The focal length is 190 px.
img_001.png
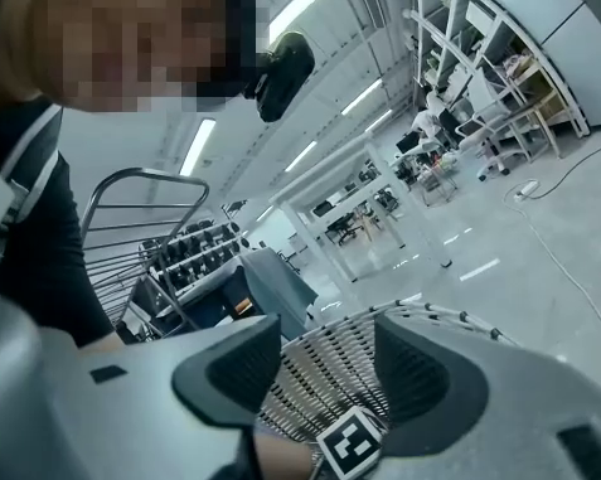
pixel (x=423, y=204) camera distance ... 2.21 meters
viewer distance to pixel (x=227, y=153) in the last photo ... 3.67 meters
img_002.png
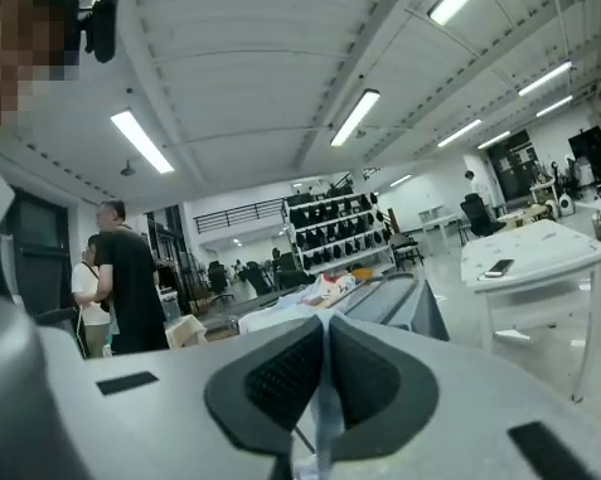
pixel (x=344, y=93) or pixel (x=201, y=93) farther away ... pixel (x=344, y=93)
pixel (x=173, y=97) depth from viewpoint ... 1.50 meters
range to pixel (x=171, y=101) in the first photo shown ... 1.87 meters
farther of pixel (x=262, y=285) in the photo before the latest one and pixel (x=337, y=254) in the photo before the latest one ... pixel (x=337, y=254) in the photo before the latest one
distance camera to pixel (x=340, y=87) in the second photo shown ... 1.79 meters
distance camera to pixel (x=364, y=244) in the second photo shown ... 3.76 meters
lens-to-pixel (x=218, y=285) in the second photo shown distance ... 5.34 meters
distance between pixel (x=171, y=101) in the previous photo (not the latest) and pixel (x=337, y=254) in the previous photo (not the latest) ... 2.75 meters
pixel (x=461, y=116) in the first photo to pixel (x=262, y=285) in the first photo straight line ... 3.41 meters
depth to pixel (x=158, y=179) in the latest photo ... 2.97 meters
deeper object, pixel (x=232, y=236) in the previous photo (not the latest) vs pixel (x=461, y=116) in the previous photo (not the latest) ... pixel (x=232, y=236) in the previous photo (not the latest)
